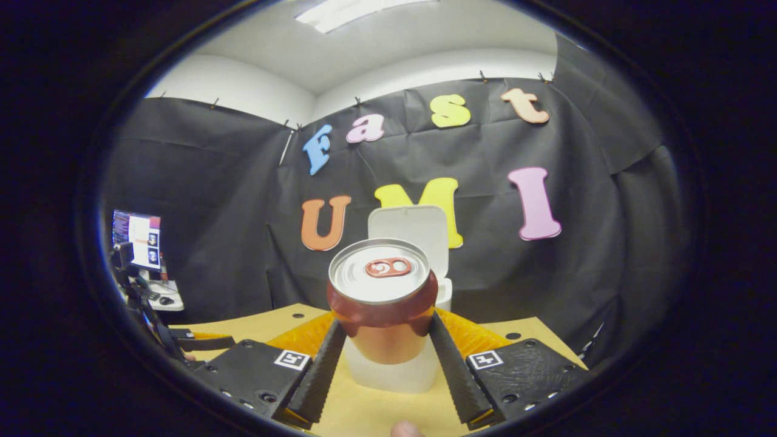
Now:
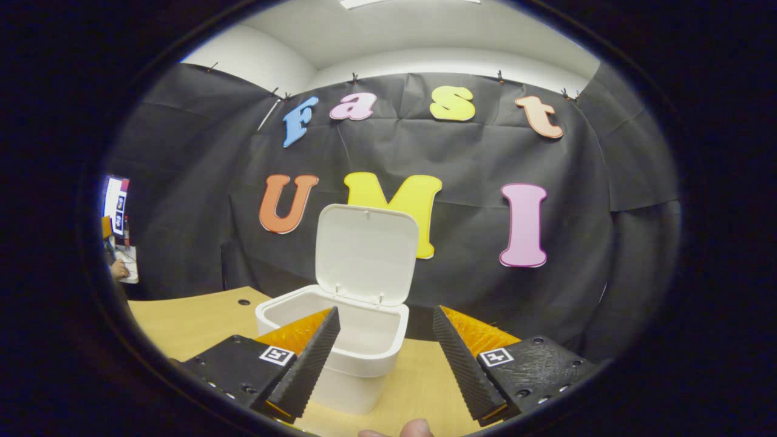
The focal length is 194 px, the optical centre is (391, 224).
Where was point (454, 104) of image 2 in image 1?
[451, 111]
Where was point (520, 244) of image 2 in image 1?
[534, 219]
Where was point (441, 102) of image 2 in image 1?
[440, 111]
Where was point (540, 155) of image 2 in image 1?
[534, 139]
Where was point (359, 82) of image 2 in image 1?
[364, 105]
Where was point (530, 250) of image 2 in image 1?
[544, 222]
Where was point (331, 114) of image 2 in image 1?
[348, 138]
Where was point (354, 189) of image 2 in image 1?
[384, 201]
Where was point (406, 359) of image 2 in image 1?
hidden
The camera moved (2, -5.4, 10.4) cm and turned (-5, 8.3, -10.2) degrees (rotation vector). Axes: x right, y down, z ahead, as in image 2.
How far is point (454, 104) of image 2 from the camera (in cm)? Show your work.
In image 1: (451, 111)
Lens distortion: too large to triangulate
Depth by eye ≈ 63.7 cm
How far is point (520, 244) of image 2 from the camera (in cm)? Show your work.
In image 1: (534, 219)
Lens distortion: too large to triangulate
Depth by eye ≈ 49.6 cm
